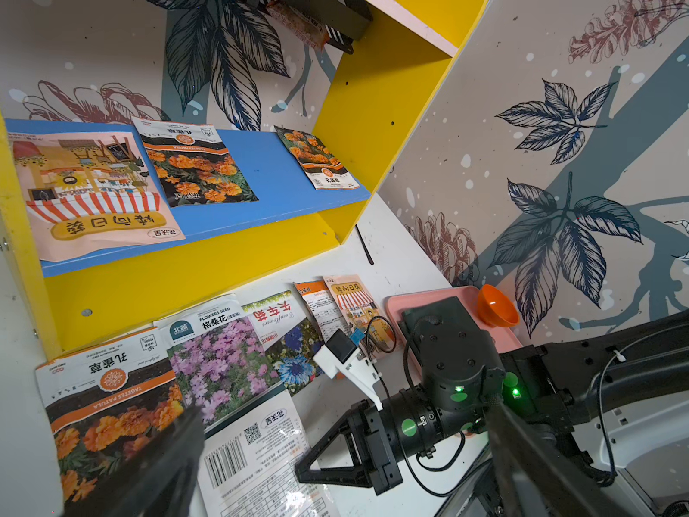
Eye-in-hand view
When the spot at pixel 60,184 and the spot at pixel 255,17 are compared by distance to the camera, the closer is the spot at pixel 60,184.
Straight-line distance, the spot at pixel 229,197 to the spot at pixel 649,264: 78.3 cm.
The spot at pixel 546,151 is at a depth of 66.8 cm.
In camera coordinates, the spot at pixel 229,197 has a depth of 38.3 cm.
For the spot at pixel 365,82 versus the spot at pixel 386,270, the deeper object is the spot at pixel 386,270.
